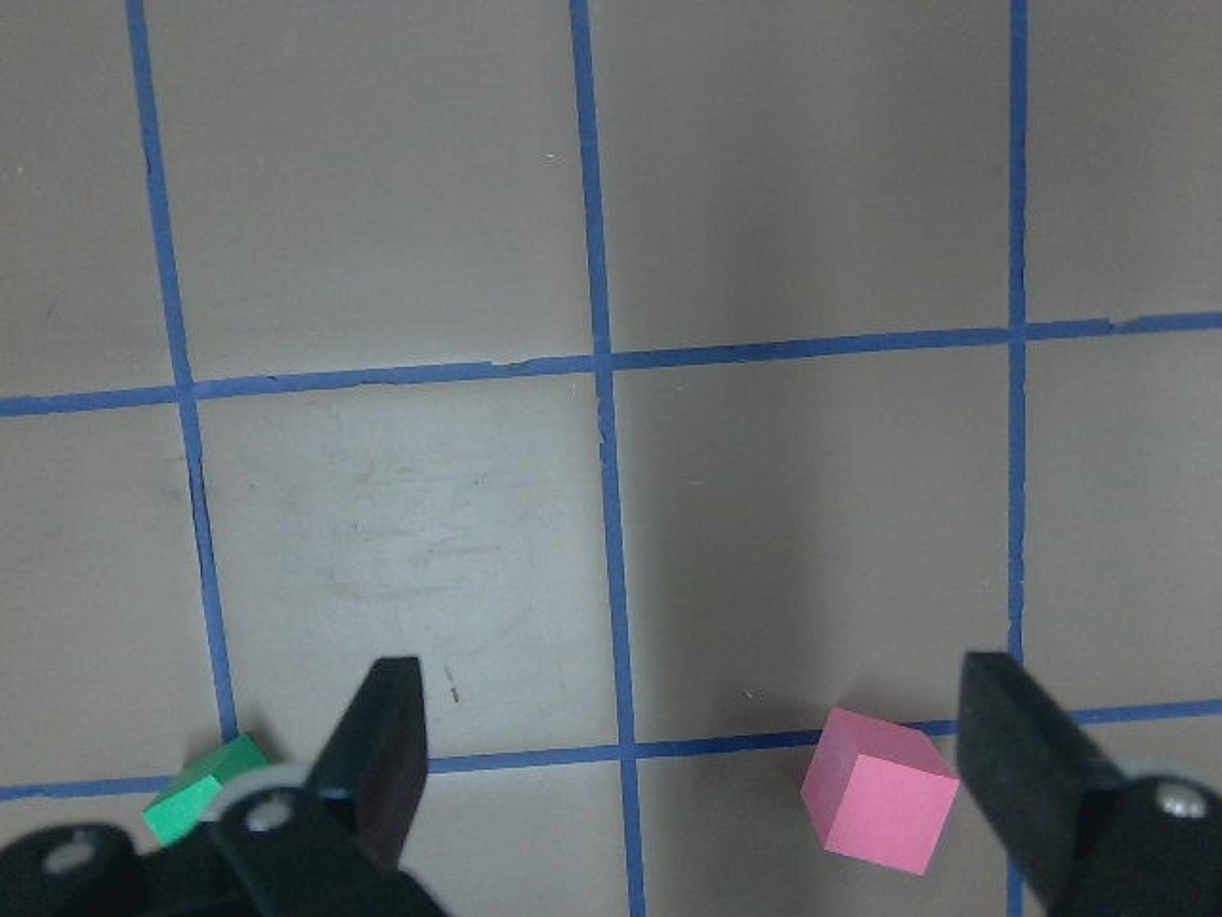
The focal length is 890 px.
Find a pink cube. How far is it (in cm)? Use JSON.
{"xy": [881, 788], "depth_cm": 48.5}
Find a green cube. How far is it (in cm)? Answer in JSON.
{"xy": [180, 803], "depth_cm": 48.9}
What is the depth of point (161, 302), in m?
0.50
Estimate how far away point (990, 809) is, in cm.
13.2
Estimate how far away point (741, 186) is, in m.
0.49
